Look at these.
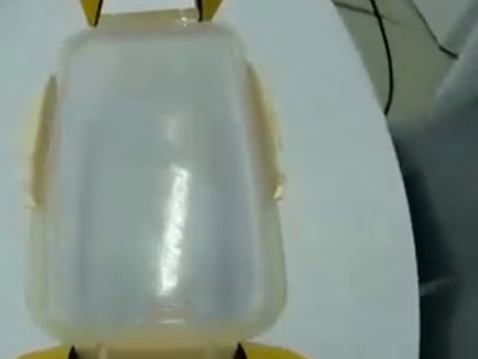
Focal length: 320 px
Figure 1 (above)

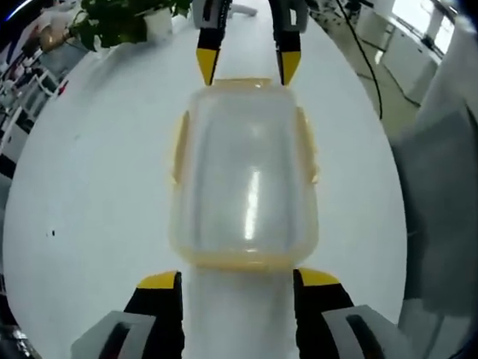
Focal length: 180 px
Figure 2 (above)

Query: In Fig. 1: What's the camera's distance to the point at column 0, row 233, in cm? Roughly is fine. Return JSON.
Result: {"value_cm": 20}
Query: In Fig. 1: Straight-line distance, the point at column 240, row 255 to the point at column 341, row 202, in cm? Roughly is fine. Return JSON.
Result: {"value_cm": 13}
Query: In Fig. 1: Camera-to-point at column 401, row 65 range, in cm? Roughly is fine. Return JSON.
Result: {"value_cm": 175}
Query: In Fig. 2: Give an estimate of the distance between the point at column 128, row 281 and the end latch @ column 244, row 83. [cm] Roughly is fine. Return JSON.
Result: {"value_cm": 35}
